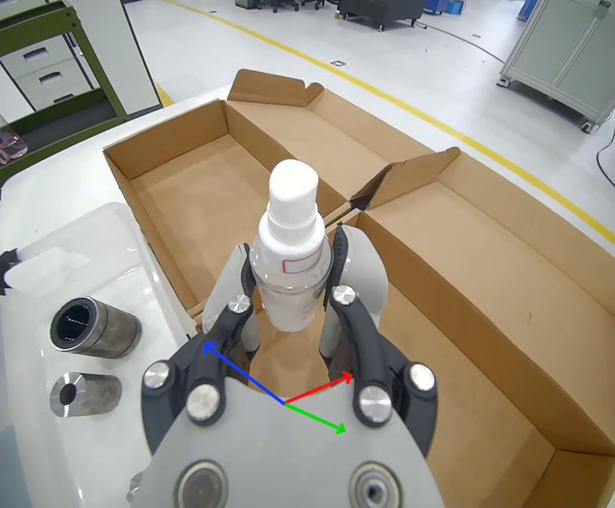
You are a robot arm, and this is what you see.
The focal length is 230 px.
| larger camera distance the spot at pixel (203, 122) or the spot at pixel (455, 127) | spot at pixel (455, 127) |
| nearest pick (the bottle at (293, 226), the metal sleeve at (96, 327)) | bottle |
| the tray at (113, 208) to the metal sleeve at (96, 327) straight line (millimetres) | 118 |
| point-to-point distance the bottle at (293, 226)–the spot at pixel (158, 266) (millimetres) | 189 |
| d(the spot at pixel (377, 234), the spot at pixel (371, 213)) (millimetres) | 25 |
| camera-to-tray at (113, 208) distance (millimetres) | 231 |
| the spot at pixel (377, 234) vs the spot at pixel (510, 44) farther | spot at pixel (510, 44) |
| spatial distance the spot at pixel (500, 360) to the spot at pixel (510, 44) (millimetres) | 4157 |
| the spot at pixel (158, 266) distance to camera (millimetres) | 214 |
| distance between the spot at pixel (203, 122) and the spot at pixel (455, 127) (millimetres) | 1703 |
